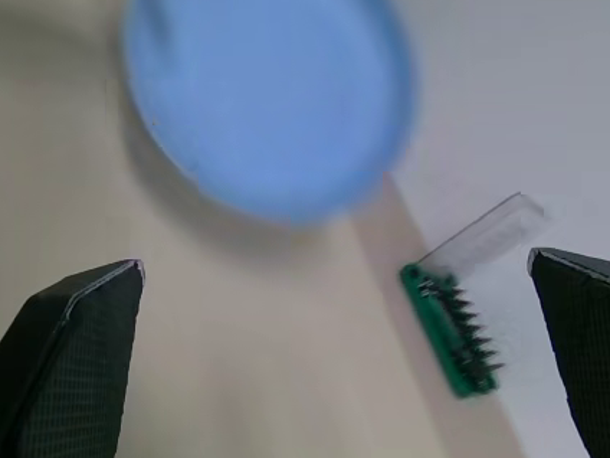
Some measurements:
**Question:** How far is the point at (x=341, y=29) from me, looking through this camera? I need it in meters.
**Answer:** Maybe 0.403 meters.

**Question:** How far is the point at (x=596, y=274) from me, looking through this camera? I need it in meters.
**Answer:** Maybe 0.083 meters.

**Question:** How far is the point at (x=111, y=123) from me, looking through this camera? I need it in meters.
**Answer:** Maybe 0.359 meters.

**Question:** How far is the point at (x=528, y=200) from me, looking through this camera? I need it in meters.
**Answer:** Maybe 0.670 meters.

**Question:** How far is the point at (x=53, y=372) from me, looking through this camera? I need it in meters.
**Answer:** Maybe 0.063 meters.

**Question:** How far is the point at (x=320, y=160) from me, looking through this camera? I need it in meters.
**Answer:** Maybe 0.387 meters.

